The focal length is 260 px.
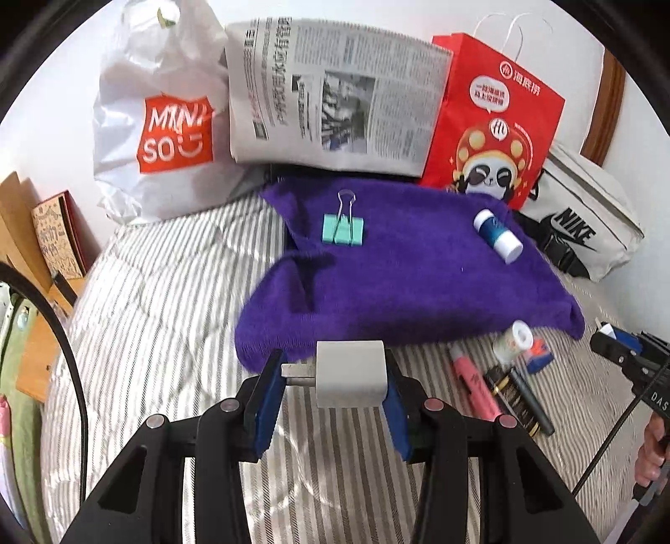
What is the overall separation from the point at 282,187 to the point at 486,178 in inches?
11.80

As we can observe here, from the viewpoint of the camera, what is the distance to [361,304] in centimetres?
21.4

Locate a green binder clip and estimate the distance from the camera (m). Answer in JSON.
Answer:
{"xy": [344, 228], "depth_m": 0.257}

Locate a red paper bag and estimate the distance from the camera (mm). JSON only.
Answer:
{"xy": [494, 117], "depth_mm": 244}

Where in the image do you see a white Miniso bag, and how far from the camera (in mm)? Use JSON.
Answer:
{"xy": [163, 121], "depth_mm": 169}

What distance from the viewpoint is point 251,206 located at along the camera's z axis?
30.2cm

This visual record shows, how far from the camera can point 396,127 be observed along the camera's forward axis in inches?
10.52

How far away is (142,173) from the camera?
0.20 meters

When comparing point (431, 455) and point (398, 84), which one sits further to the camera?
point (398, 84)

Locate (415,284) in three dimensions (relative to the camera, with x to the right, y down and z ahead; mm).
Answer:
(80, -7, 236)

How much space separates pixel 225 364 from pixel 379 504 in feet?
0.47

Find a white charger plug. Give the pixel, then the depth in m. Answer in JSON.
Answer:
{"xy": [350, 375], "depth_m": 0.095}

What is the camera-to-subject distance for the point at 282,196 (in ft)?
0.83

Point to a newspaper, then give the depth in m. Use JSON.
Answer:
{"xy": [331, 96], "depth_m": 0.230}

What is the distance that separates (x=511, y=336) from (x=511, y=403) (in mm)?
58

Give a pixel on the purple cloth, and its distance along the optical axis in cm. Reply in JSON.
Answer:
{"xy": [398, 276], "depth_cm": 24.0}

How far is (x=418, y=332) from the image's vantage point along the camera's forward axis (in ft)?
0.59

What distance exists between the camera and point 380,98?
0.24 m

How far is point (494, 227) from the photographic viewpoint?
284 millimetres

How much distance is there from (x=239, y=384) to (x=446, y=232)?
0.951 feet

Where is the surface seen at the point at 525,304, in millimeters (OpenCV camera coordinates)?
(183, 12, 192)

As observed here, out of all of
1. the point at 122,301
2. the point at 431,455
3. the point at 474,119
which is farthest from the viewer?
the point at 474,119

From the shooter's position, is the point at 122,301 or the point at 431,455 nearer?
the point at 431,455
